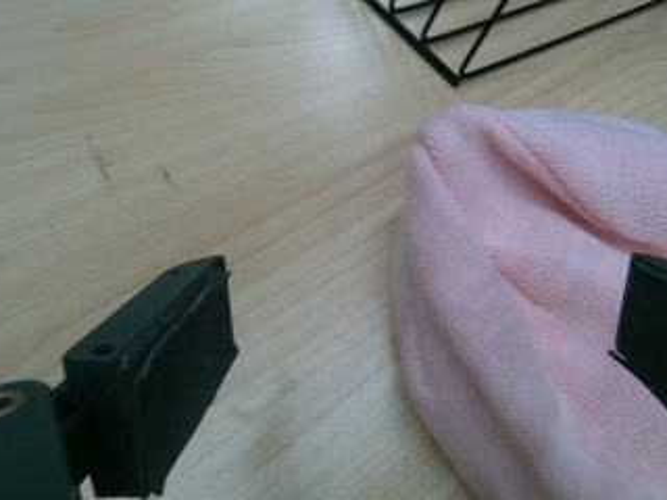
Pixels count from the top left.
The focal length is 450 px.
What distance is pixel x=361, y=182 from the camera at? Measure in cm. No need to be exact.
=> 19
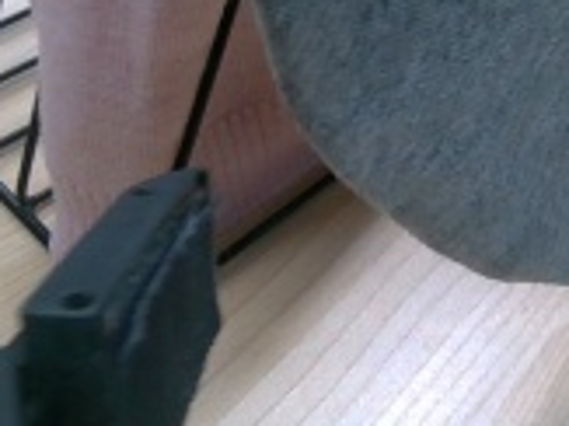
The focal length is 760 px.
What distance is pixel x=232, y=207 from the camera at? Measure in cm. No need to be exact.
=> 25
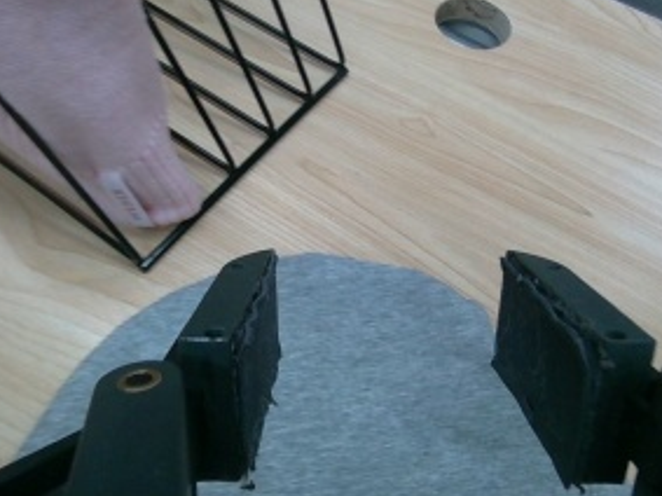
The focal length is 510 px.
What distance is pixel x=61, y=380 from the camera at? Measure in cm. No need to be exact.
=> 20
